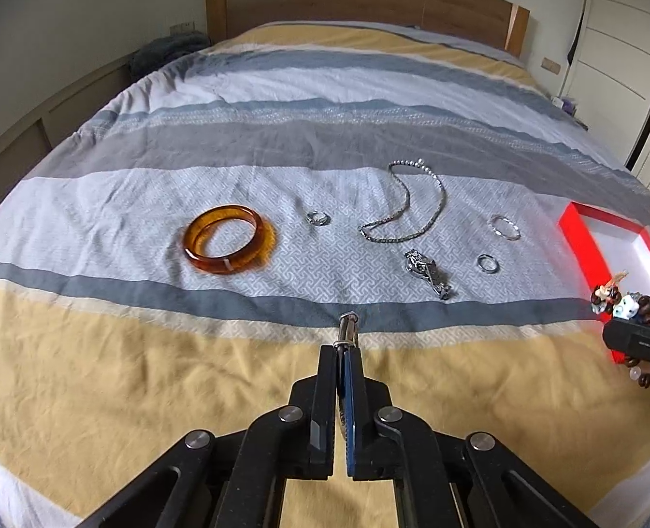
pixel 508,72 depth estimate:
989 mm
pixel 258,426 distance from viewpoint:
64 mm
pixel 186,147 depth estimate:
371 mm
closer to viewer pixel 443,362 vs pixel 196,409:
Pixel 196,409
measured depth of pixel 349,235:
260 mm
